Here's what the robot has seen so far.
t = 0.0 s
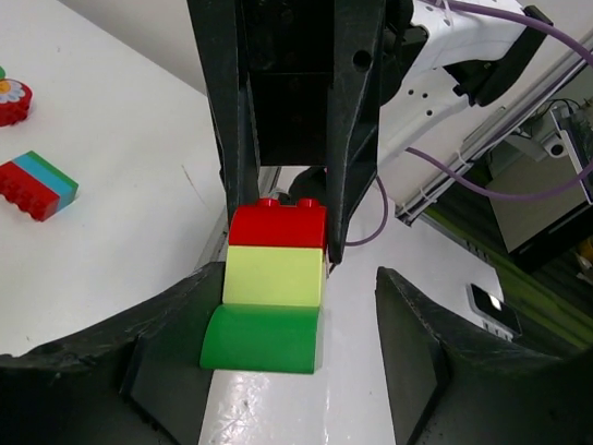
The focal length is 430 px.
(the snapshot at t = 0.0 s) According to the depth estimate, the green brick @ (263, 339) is 11.9 cm from the camera.
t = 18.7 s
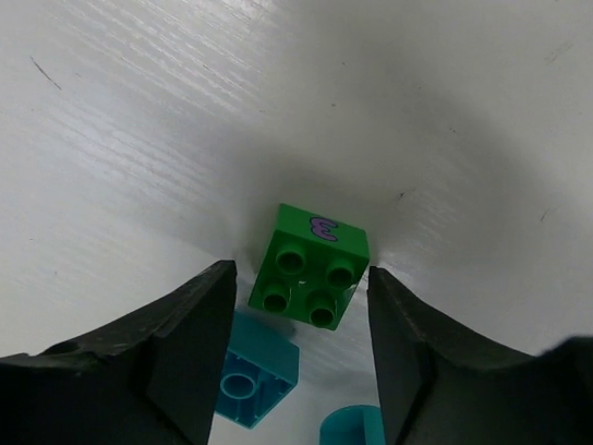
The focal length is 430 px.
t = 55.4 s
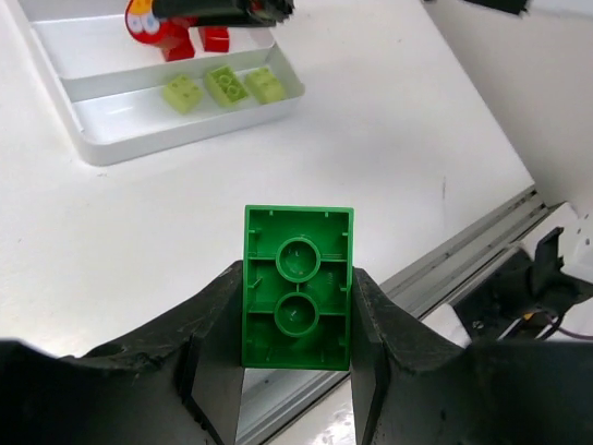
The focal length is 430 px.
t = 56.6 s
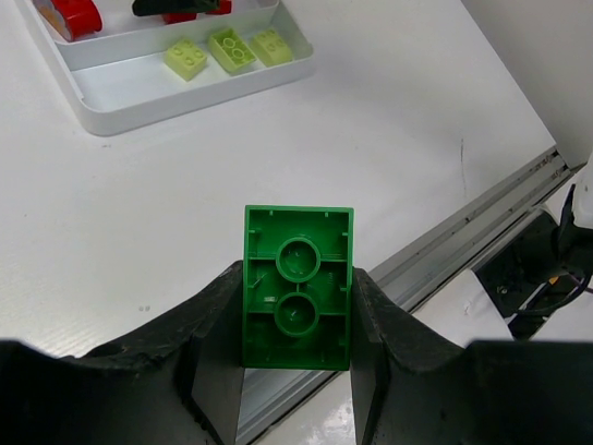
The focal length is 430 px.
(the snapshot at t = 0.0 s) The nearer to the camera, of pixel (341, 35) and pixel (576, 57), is pixel (341, 35).
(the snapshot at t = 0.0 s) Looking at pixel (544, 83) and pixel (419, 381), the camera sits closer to pixel (419, 381).
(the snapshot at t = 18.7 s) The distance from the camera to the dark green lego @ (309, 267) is 13.5 cm.
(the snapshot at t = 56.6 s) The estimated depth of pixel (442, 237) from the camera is 55.6 cm.
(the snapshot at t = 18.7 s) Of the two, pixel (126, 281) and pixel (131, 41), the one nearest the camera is pixel (131, 41).
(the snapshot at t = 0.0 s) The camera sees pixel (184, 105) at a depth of 76.0 cm.
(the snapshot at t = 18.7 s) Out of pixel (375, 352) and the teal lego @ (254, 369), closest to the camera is pixel (375, 352).
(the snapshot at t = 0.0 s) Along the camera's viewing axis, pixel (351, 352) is 61.0 cm out.
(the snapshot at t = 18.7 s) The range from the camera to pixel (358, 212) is 14.6 cm.
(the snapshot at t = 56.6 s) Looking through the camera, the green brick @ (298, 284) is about 12.7 cm away.
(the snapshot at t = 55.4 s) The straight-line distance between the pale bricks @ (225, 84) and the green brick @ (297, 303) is 43.4 cm.
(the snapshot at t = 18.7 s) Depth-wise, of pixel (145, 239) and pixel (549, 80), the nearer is pixel (549, 80).
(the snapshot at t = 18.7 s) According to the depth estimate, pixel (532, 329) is 16.5 cm from the camera.
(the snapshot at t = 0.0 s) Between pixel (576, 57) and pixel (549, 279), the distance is 394.2 cm.
